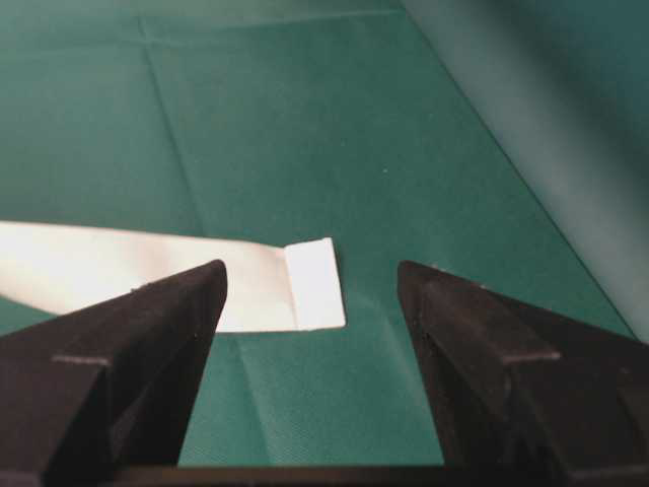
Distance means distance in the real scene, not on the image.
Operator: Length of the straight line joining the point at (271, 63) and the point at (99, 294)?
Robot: Approximately 9.5 inches.
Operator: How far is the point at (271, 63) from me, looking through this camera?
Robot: Maybe 19.7 inches.
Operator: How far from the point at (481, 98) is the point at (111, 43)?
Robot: Estimated: 11.1 inches.
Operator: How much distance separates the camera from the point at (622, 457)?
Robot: It's 2.6 inches away.
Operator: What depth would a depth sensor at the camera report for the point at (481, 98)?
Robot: Roughly 19.7 inches from the viewpoint.
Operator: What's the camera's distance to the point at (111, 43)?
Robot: Approximately 19.3 inches.
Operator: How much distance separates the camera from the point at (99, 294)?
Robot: Roughly 13.6 inches from the viewpoint.
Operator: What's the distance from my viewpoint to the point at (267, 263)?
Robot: The point at (267, 263) sits about 14.6 inches away.
